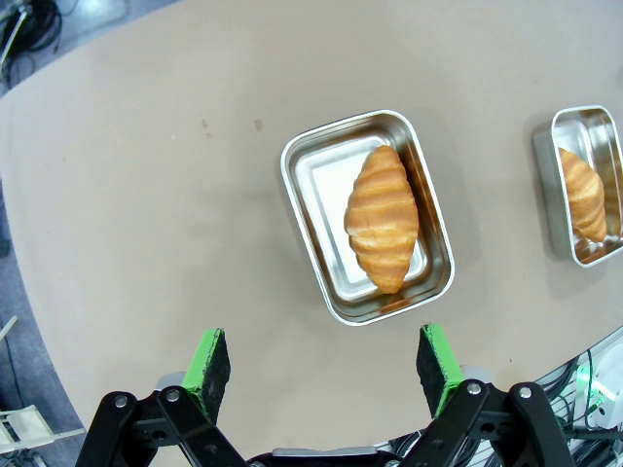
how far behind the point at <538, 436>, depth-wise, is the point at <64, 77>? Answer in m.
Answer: About 0.270 meters
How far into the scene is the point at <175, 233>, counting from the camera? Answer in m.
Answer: About 0.362 meters
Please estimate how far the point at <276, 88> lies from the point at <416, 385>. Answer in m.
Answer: About 0.376 meters
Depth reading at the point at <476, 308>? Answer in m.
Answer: About 0.379 meters
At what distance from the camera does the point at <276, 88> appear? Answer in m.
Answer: About 0.348 meters
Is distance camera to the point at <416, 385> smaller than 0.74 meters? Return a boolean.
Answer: True
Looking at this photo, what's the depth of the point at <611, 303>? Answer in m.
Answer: About 0.387 meters
